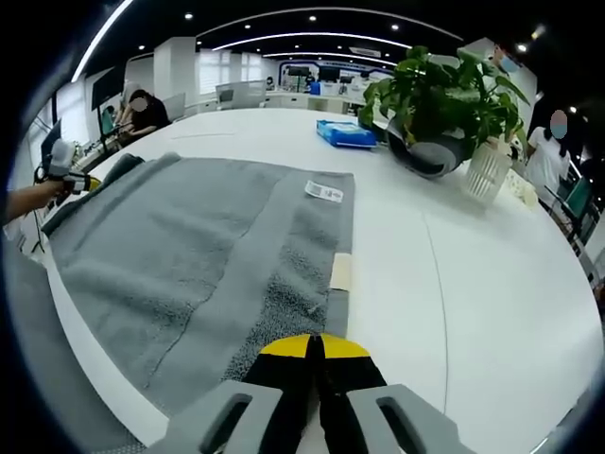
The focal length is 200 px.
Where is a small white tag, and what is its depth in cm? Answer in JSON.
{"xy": [319, 191], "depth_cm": 24.2}
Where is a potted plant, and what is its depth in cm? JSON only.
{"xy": [444, 111], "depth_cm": 20.9}
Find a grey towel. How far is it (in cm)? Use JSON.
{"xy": [196, 262], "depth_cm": 15.0}
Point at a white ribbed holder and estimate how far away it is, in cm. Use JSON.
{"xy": [477, 184], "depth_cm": 27.1}
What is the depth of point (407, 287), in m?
0.154
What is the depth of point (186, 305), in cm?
11.8
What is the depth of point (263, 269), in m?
0.151
